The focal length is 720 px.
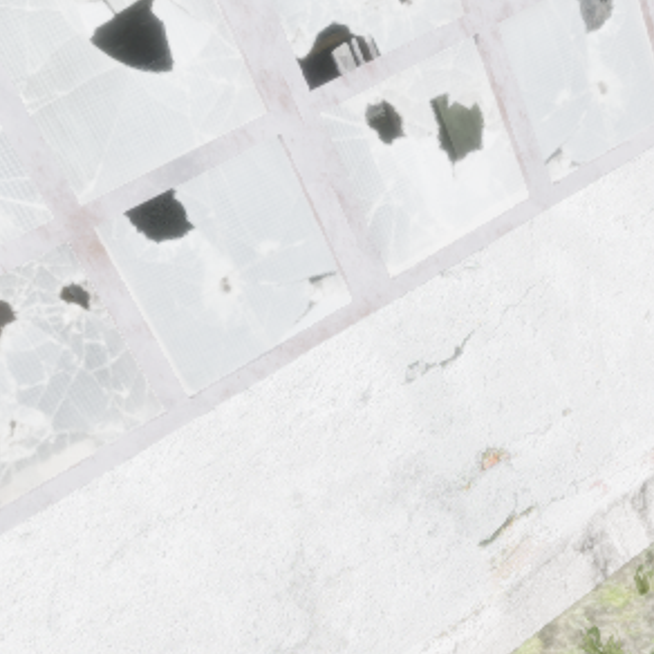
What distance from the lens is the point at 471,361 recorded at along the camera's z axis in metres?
4.67

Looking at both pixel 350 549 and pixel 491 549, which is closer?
pixel 350 549

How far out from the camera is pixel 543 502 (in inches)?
198

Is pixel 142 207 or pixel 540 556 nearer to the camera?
pixel 540 556

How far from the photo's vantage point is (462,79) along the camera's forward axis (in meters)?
14.5

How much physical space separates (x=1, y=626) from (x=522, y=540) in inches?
133

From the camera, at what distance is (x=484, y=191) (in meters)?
13.5

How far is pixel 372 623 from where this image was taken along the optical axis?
458 centimetres

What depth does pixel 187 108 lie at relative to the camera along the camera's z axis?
32.3 ft

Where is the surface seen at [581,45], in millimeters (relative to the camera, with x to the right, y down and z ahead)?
(4730, -5220, 14144)

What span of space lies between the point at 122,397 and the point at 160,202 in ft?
41.1

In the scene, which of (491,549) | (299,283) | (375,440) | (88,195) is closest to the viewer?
(375,440)

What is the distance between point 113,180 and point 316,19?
301 inches

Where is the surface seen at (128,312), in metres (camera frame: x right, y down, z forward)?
(-1.08, -0.07, 3.82)

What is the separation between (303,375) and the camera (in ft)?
13.8

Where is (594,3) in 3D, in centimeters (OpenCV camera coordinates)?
(1112, -1343, 3171)

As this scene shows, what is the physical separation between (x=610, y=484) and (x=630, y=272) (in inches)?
60.2

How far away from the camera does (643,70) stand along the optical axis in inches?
520

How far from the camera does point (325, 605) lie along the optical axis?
4.43 m

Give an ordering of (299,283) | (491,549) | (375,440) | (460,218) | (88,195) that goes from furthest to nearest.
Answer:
(88,195), (460,218), (299,283), (491,549), (375,440)

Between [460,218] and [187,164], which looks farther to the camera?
[460,218]

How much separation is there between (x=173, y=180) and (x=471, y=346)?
2128mm

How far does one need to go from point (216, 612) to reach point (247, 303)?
13.1 meters
